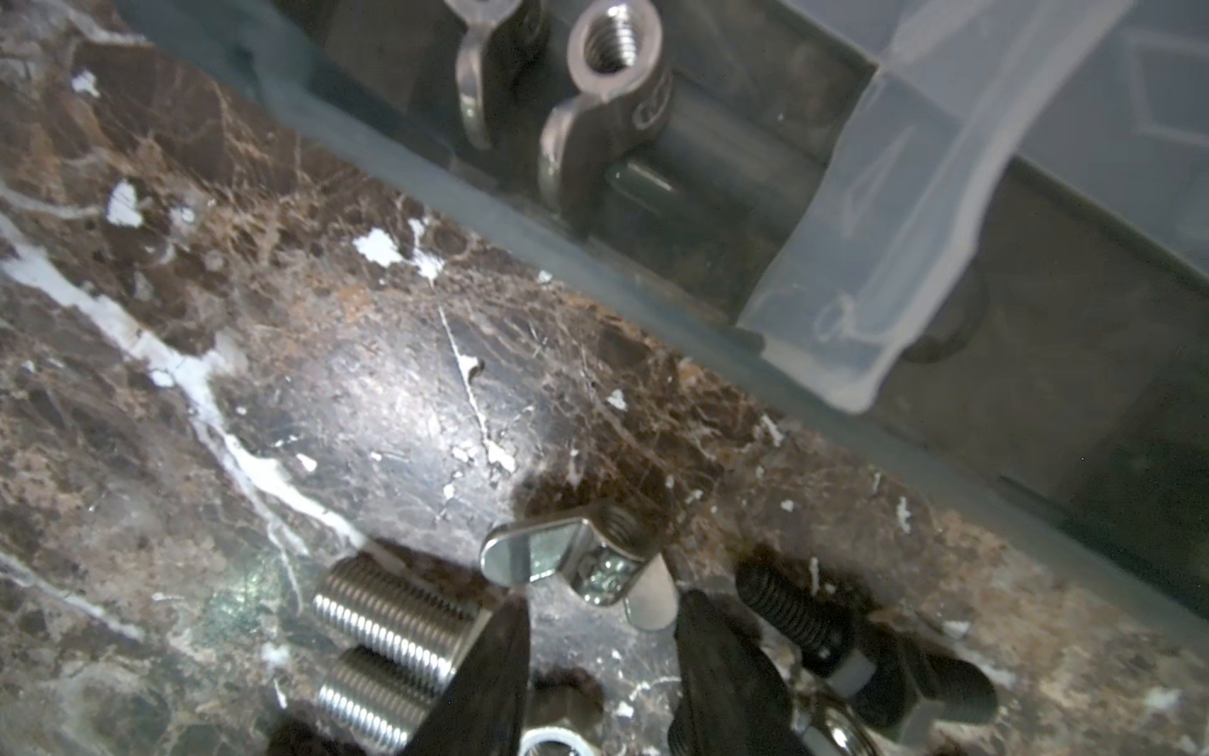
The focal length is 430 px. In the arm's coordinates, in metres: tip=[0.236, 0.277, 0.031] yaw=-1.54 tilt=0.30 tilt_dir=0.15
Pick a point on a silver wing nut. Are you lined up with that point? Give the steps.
Silver wing nut: pixel (575, 562)
Spot straight below the gripper: (605, 602)
Offset right in the image ≈ -0.007 m
Offset up in the image ≈ 0.009 m
Image right, in the arm's axes = (cos(yaw), sin(yaw)) = (cos(-1.54), sin(-1.54)) = (0.031, -1.000)
Image up, in the arm's axes = (-sin(yaw), cos(yaw)) = (1.000, 0.031)
Move = offset right × image right + offset up × image up = -0.007 × (0.031, -1.000) + 0.009 × (1.000, 0.031) = (0.009, 0.007) m
Target = tip + move = (0.236, 0.277) + (0.009, 0.007) = (0.245, 0.284) m
Distance to move = √(0.009² + 0.007²) = 0.011 m
Lined up (within 0.02 m)? 0.011 < 0.02, so yes
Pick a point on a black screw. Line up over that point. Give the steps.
Black screw: pixel (795, 616)
Spot straight below the gripper: (605, 602)
Offset right in the image ≈ 0.047 m
Offset up in the image ≈ -0.005 m
Image right, in the arm's axes = (cos(yaw), sin(yaw)) = (cos(-1.54), sin(-1.54)) = (0.031, -1.000)
Image up, in the arm's axes = (-sin(yaw), cos(yaw)) = (1.000, 0.031)
Move = offset right × image right + offset up × image up = 0.047 × (0.031, -1.000) + (-0.005) × (1.000, 0.031) = (-0.004, -0.047) m
Target = tip + move = (0.236, 0.277) + (-0.004, -0.047) = (0.232, 0.230) m
Distance to move = √((-0.004)² + (-0.047)²) = 0.047 m
Already lined up (within 0.02 m)? 0.047 ≥ 0.02, so no
